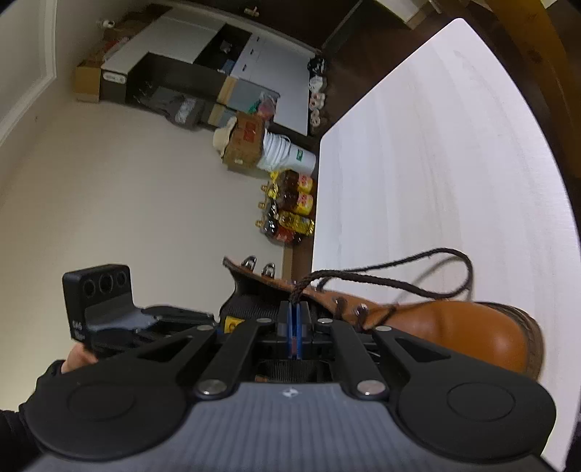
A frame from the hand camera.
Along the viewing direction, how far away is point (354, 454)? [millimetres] about 37 mm
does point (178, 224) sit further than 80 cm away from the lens yes
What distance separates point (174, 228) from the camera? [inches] about 73.3 in
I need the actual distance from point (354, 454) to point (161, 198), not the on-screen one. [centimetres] about 215.3 cm
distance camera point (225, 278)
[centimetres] about 192.5 cm
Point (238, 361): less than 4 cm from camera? no
